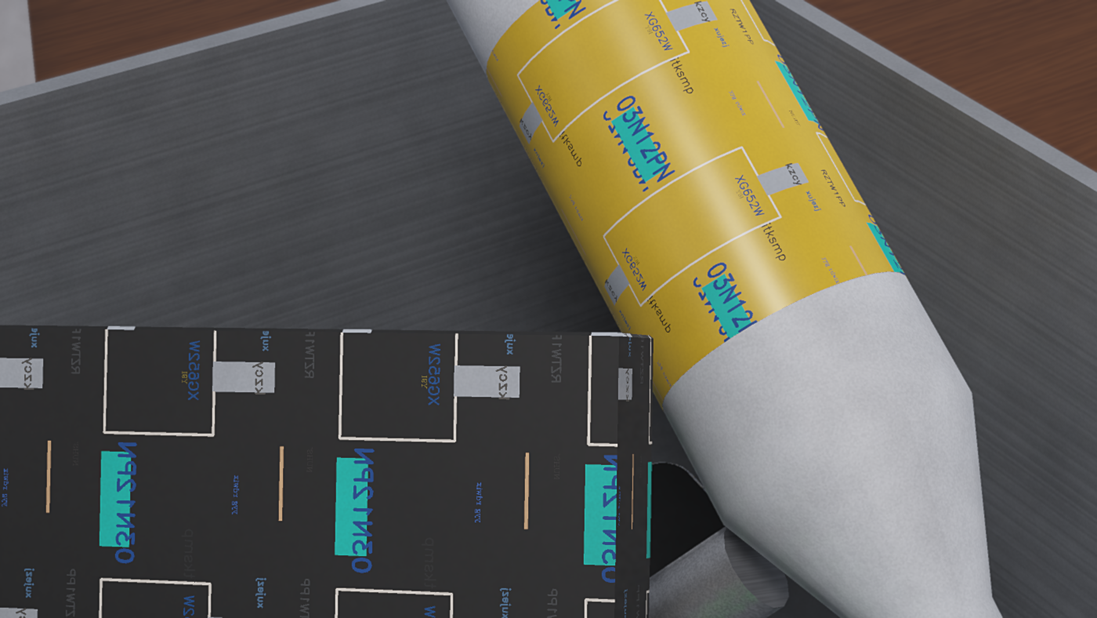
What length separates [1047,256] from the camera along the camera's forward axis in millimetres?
794

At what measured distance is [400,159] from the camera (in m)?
0.902

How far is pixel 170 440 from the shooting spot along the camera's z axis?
68.5cm

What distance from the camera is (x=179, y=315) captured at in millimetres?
879

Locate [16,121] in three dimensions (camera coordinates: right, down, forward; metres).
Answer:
(-0.159, -0.056, 0.811)

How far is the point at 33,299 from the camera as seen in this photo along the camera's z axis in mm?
843

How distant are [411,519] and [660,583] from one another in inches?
4.27

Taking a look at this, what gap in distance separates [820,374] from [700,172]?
6.4cm

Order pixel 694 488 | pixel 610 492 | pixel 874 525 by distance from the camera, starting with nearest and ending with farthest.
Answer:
pixel 610 492, pixel 874 525, pixel 694 488

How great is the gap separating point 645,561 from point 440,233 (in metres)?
0.271

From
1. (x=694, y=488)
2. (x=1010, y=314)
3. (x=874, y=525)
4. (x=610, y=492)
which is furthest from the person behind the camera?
(x=694, y=488)

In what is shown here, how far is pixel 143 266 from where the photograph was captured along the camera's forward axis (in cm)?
86.2

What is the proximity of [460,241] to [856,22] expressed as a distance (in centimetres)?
178.5

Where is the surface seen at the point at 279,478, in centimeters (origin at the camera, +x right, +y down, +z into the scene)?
(-6.7, 4.2, 67.6)

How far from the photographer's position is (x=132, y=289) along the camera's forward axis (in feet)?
2.833

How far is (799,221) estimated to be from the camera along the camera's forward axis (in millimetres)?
717

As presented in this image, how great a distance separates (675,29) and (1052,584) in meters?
0.227

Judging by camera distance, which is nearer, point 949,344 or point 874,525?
point 874,525

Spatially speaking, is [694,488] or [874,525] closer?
[874,525]

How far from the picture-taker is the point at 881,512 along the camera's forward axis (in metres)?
0.700

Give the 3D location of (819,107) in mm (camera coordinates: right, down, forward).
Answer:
(87, -65, 868)

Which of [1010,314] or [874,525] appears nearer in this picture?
[874,525]

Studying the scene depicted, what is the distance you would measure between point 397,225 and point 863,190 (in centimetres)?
16.1
